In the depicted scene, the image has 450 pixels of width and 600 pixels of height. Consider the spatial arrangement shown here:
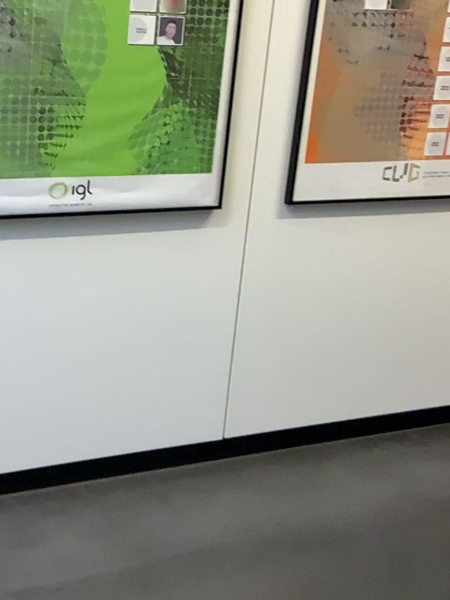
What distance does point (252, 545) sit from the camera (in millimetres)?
2783

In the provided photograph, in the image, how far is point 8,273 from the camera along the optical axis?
102 inches

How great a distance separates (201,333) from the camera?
9.72 feet

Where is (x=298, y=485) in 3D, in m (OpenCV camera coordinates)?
(0.22, 0.56, 3.10)

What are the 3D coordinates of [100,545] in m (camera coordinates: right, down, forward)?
(-0.33, 0.65, 2.68)

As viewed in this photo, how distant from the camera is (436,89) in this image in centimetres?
302

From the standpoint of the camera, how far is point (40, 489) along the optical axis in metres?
2.86

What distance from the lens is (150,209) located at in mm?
2706

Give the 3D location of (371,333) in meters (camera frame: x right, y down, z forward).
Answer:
(0.48, 0.11, 3.29)

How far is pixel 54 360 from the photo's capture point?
2.76 metres

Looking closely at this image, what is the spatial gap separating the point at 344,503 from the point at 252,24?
143 centimetres

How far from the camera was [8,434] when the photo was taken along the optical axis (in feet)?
9.12

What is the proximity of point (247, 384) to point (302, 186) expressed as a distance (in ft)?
2.13

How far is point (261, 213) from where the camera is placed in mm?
2901
